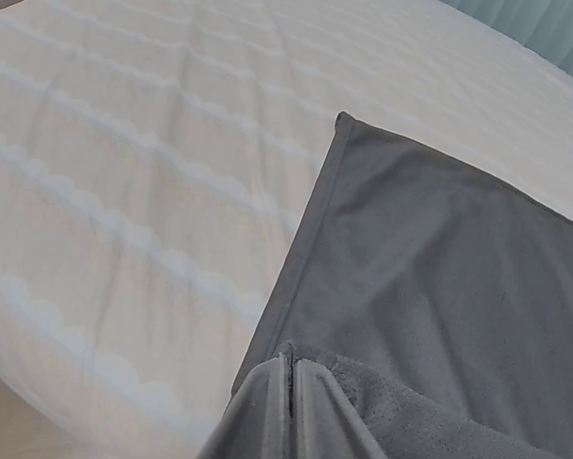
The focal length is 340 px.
| the point at 137,381-the point at 427,250 closer to camera | The point at 137,381. |
| range delta the point at 379,3 minus the point at 529,139 | 25.7 centimetres. |
| the point at 210,120 depth value | 30.0 centimetres. |
